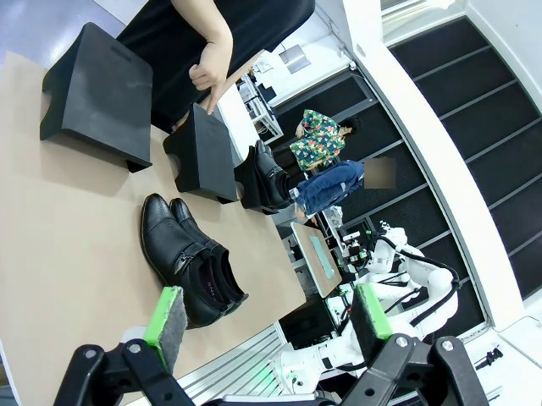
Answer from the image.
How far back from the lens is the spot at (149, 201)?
about 0.6 m
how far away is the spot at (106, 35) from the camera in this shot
about 0.5 m
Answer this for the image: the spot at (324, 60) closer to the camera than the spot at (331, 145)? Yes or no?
no
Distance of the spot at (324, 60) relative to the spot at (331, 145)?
about 2.7 m
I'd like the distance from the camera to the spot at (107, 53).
about 0.5 m
